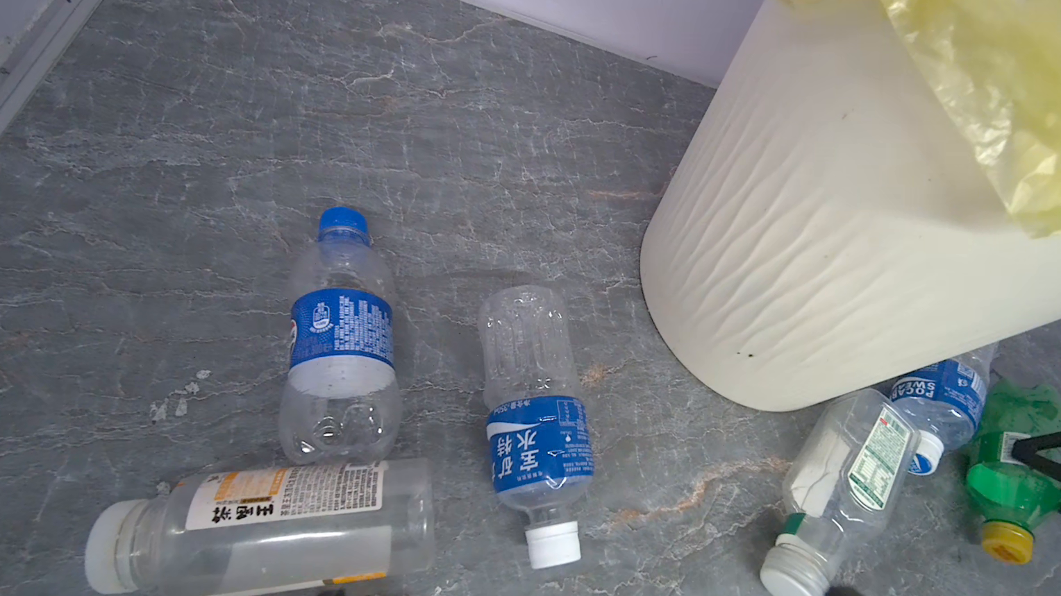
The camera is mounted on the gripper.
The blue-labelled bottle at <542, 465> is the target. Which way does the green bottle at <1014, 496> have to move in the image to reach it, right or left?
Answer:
left
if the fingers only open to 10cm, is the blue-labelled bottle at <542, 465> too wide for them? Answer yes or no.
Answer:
no
